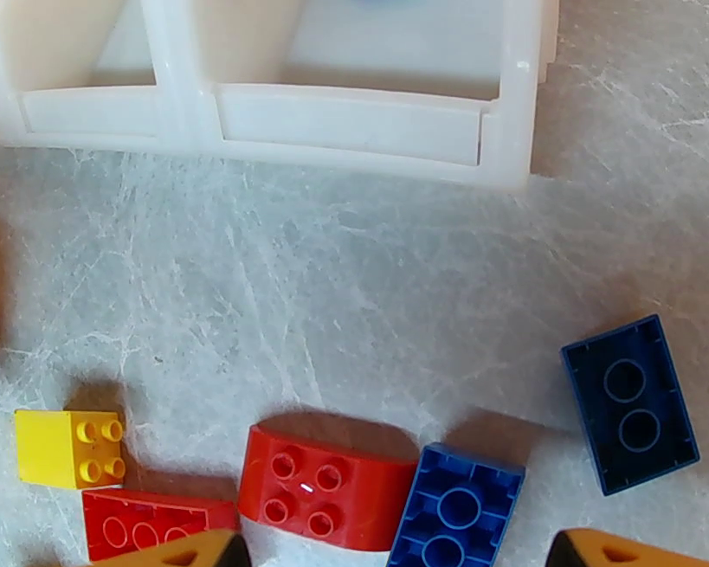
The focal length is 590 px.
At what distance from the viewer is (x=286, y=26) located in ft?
0.743

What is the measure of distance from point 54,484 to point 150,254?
10.8cm

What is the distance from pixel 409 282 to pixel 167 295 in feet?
0.335

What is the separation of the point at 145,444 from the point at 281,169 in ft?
0.418

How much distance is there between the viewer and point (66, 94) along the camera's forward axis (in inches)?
8.55

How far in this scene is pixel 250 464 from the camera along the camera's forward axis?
19.2 cm

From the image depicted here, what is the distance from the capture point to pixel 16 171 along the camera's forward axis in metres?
0.284

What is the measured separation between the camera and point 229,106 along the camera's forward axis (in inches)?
7.46

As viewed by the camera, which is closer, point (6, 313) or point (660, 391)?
point (660, 391)

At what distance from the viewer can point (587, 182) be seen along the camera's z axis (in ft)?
0.630

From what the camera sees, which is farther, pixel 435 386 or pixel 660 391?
pixel 435 386

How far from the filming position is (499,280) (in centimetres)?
19.6

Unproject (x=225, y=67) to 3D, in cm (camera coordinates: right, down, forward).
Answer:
(-4.7, -7.6, 19.4)

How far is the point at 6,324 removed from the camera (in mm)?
265

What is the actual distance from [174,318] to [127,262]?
3.8 centimetres

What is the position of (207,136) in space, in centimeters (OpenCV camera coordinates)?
(-5.3, -5.2, 19.9)

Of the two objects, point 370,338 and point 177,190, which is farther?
point 177,190
